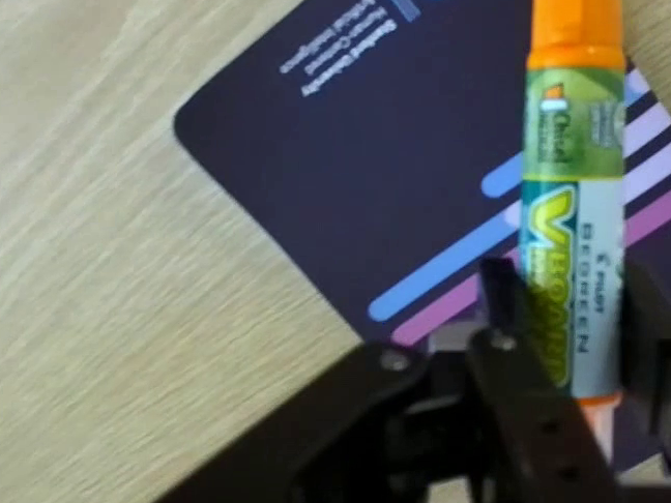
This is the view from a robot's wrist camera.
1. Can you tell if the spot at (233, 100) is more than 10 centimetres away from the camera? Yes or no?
yes
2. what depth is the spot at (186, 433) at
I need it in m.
0.327 metres
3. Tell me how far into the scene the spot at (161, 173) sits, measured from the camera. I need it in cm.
28.0 centimetres
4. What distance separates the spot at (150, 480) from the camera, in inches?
13.4 inches
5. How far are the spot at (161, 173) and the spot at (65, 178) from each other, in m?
0.035 metres
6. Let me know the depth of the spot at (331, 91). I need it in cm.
24.8 centimetres
